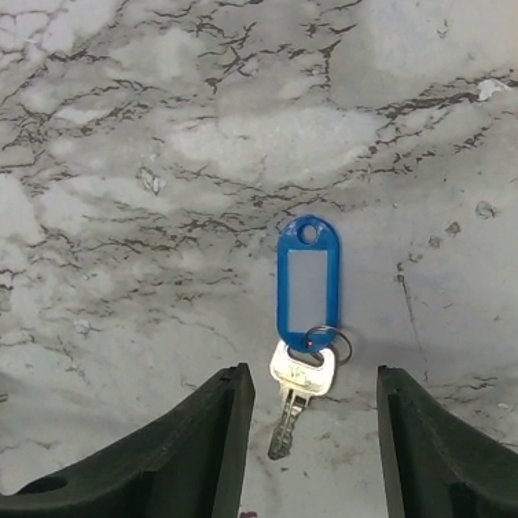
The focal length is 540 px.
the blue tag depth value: 19.1 centimetres
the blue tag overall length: 4.9 centimetres
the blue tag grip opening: 2.2 centimetres
